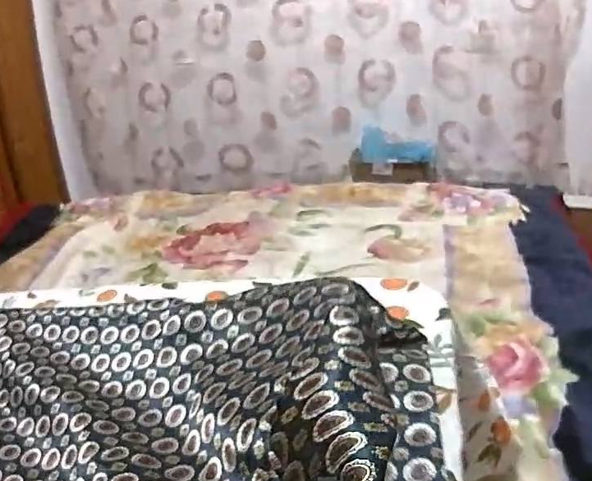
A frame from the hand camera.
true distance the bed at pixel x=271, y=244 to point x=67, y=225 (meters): 0.64
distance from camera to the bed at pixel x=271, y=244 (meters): 1.20
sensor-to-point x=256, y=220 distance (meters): 1.34
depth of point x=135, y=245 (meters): 1.32
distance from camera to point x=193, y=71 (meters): 2.10
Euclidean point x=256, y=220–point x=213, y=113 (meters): 1.00
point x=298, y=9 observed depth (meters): 1.93
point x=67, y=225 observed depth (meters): 1.39
